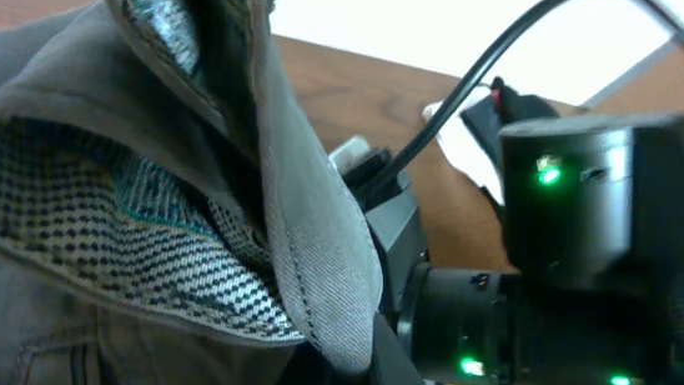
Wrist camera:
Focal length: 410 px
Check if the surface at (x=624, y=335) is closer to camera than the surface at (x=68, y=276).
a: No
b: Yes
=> a
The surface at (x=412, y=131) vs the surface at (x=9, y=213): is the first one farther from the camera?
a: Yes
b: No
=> a
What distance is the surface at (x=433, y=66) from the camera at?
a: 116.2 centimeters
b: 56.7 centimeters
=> b
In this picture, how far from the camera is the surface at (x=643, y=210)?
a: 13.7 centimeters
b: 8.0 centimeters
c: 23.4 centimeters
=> a
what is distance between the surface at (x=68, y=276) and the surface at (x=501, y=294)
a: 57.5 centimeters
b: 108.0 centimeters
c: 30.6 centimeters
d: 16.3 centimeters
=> d
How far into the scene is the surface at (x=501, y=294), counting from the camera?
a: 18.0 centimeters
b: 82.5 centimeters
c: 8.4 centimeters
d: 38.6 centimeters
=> a
